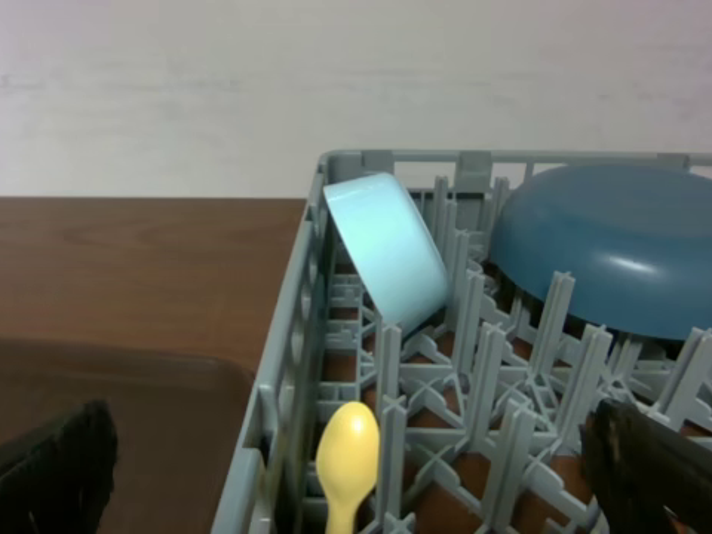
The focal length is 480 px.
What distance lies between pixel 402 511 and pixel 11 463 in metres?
0.221

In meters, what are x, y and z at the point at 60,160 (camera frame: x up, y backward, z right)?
(0.136, -0.601, -0.378)

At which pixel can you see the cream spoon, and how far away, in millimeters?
(349, 456), 235 millimeters

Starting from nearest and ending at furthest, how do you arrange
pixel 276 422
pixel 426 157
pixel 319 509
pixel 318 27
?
pixel 276 422 → pixel 319 509 → pixel 426 157 → pixel 318 27

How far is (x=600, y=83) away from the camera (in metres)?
0.550

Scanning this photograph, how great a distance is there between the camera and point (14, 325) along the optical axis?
391 millimetres

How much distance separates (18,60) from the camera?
1.779 feet

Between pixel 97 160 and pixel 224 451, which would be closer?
pixel 224 451

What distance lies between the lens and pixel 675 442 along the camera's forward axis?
7.5 cm

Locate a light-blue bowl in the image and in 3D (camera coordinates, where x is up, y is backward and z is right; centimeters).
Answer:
[389,246], at (1.2, -28.8, 2.0)

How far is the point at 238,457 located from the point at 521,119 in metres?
0.525

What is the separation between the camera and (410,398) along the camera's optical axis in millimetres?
315

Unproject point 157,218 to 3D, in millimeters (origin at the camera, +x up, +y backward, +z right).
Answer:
(58, -567, -236)

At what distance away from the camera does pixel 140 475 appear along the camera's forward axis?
0.886 ft

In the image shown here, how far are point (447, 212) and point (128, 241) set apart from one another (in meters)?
0.347

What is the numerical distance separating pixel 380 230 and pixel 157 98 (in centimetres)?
40.9

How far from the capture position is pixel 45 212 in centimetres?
58.1

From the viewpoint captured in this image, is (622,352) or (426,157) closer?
(622,352)

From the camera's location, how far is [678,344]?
345 mm
